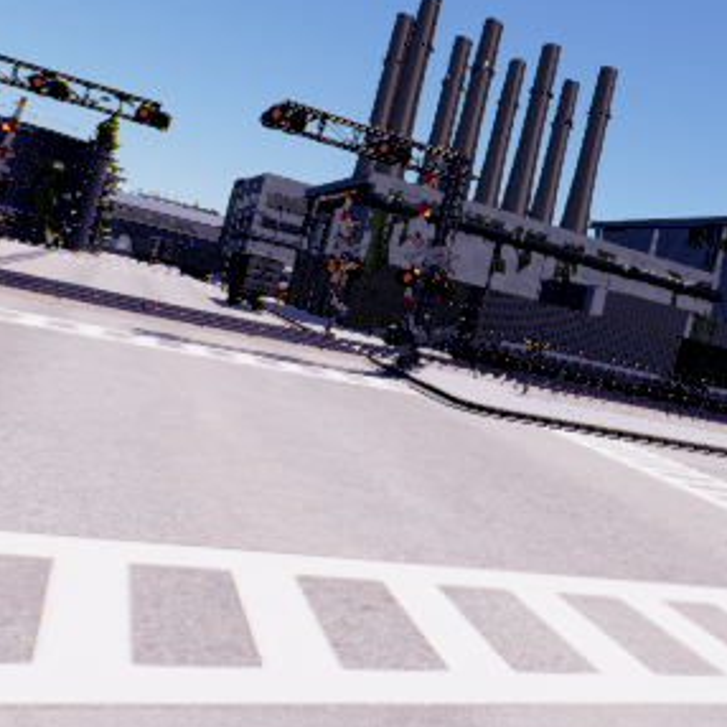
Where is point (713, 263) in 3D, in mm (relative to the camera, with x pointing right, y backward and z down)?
(29551, -64076, -8357)

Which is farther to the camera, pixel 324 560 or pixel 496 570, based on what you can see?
pixel 496 570

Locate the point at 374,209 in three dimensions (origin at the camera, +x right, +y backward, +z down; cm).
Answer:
(105, -5578, -1062)

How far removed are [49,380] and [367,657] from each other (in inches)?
421

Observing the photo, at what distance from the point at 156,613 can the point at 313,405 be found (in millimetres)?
12318

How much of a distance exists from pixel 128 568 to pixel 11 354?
443 inches

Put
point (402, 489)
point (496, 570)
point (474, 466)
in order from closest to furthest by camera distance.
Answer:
point (496, 570) < point (402, 489) < point (474, 466)

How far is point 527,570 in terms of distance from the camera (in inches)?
371

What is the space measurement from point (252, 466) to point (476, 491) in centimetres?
354

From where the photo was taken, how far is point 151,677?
5.75 m

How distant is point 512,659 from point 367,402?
14561mm

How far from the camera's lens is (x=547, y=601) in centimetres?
850

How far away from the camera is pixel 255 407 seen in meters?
17.0

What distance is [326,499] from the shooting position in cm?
1095

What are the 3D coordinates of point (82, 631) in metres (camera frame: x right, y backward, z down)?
(-1.80, -6.24, 1.76)

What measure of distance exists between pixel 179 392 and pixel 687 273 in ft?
181

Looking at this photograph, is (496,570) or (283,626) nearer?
(283,626)

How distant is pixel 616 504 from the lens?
14.4 meters

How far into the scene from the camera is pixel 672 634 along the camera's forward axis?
26.7ft

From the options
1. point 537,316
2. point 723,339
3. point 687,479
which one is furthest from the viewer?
point 723,339

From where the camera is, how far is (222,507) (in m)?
9.78

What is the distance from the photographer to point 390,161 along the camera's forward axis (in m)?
32.4

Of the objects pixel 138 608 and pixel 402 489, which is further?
pixel 402 489
